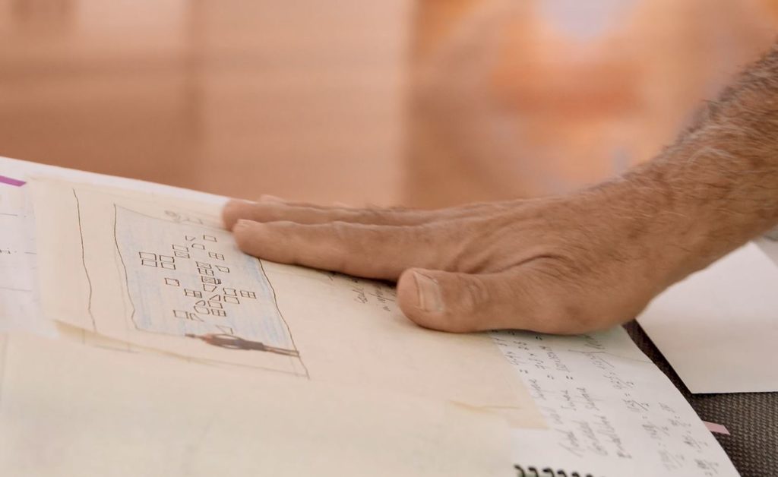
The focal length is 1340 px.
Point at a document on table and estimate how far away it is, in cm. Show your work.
Position in the image: (247, 304)
Opposite edges: (40, 234), (535, 405)
Apparent size = √((535 - 40)² + (405 - 234)²) = 524 px
True size ≈ 20.5 cm
Distance from the camera = focal length · true size / apparent size = 1340 · 20.5 / 524 = 52.4 cm
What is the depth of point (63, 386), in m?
0.428
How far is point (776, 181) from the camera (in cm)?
58.7
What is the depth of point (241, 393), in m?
0.444
